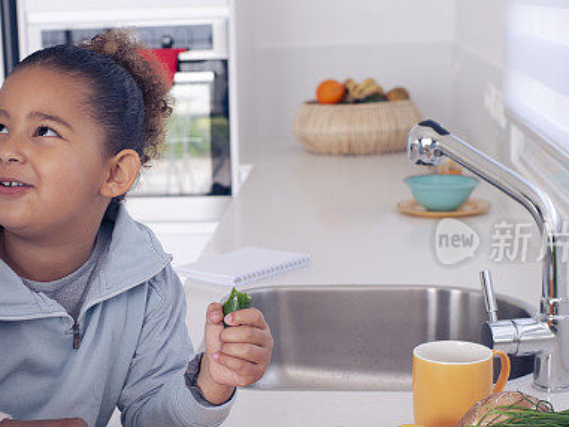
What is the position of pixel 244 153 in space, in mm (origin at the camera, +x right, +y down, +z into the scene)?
(-128, -191, 3618)

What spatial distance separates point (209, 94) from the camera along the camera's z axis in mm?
3266

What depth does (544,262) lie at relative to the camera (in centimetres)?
142

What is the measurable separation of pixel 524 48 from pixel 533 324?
1.24 m

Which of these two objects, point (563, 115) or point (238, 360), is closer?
point (238, 360)

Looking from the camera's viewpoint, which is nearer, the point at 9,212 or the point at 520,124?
the point at 9,212

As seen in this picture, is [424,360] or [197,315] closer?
[424,360]

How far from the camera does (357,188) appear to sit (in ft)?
9.52

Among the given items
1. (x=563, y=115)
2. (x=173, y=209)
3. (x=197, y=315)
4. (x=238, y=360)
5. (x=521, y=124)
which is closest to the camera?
(x=238, y=360)

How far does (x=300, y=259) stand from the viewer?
82.2 inches

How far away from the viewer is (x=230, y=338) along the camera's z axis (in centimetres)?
114

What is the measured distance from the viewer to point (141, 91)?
1407mm

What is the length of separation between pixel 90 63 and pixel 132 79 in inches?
2.8

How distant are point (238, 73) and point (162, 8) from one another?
0.29m

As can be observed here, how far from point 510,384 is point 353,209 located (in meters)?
1.18

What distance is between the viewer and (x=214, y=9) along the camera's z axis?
3192 millimetres

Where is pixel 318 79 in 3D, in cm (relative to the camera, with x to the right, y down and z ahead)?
(12, -46, 395)

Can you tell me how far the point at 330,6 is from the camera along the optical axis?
390 cm

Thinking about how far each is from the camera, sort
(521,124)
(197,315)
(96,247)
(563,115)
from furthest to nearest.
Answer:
(521,124) > (563,115) > (197,315) > (96,247)

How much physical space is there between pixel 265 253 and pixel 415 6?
1.97 m

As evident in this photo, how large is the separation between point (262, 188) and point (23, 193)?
176 centimetres

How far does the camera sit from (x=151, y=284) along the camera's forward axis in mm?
1333

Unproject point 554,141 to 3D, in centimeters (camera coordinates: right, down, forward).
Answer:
(49, -13, 217)
